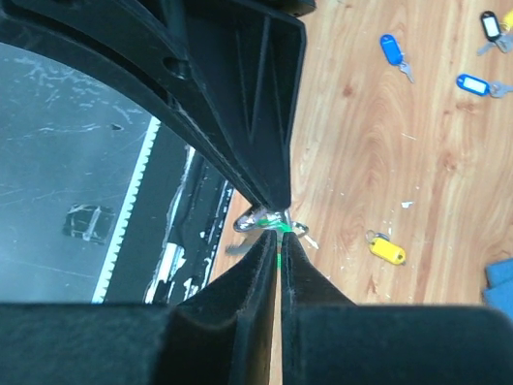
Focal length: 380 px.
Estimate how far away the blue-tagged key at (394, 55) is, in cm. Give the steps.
Real span ≈ 6.3 cm
Edge pixels: (384, 34), (403, 73)
Span in the image = √((403 - 384)² + (73 - 34)²) = 43 px
Depth = focal length × real span / span in the image = 380 × 6.3 / 43 = 55.7 cm
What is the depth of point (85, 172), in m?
0.486
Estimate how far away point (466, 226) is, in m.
0.502
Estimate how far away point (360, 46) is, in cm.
53.6
